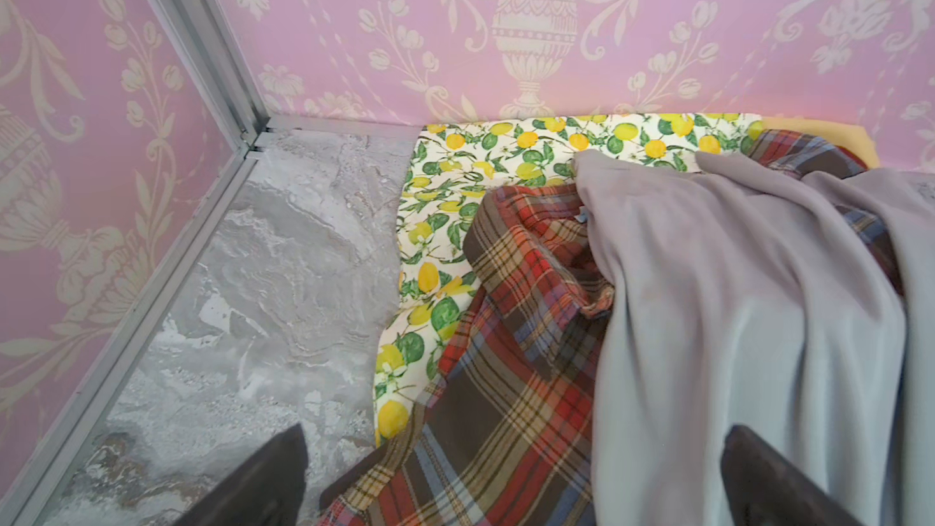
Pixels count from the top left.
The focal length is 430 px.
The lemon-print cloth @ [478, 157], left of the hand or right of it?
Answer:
From what I can see, left.
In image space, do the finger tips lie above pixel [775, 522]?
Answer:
Yes.
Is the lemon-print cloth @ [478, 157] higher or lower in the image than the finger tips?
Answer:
In the image, the lemon-print cloth @ [478, 157] appears higher than the finger tips.
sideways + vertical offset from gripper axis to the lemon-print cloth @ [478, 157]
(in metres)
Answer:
Shift 0.032 metres to the left and 0.072 metres down.
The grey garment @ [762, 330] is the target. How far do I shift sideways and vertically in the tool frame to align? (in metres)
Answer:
The sideways and vertical offset from the gripper's axis to the grey garment @ [762, 330] is 0.121 metres to the right and 0.055 metres down.
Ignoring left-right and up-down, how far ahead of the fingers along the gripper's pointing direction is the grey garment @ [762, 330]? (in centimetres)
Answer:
9.6 centimetres.
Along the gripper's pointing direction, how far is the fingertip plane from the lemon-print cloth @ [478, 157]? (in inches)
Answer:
14.2 inches along the approach axis.
